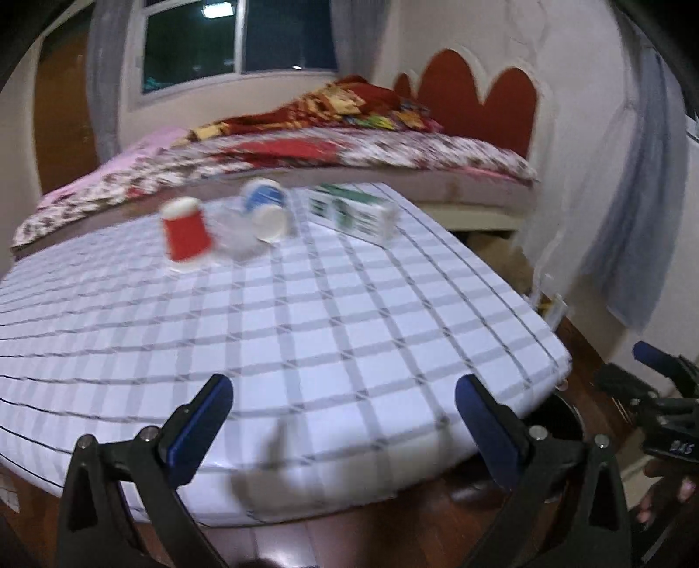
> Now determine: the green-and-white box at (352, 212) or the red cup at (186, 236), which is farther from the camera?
The green-and-white box
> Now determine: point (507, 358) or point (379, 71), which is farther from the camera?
Point (379, 71)
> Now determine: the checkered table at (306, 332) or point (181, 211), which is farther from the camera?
Point (181, 211)
